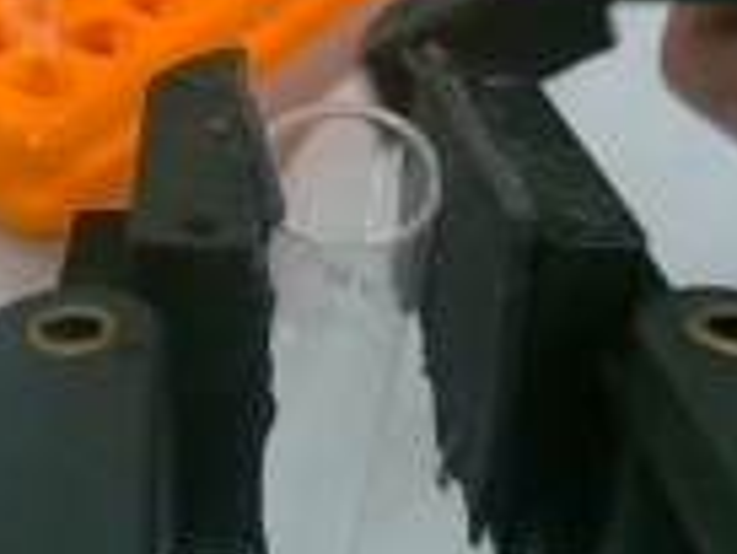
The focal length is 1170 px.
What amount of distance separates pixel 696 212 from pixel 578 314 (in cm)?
28.2

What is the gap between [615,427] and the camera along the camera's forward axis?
0.278 ft

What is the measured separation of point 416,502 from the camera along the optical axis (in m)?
0.273

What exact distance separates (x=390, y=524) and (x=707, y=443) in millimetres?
204

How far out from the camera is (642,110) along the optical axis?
0.382 meters

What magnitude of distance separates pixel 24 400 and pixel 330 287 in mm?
43

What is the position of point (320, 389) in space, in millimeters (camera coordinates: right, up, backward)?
(-5, -10, -110)

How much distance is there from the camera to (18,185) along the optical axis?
0.285m

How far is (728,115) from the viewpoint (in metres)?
0.192

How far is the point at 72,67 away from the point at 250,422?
0.692 ft

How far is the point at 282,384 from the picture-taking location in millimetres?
110

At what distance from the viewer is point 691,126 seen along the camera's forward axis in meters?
0.380

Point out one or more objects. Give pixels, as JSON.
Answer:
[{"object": "clear glass tube", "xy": [341, 352]}]

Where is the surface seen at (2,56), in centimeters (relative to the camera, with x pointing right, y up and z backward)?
(-9.2, 5.5, -28.0)

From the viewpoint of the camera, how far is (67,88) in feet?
0.903
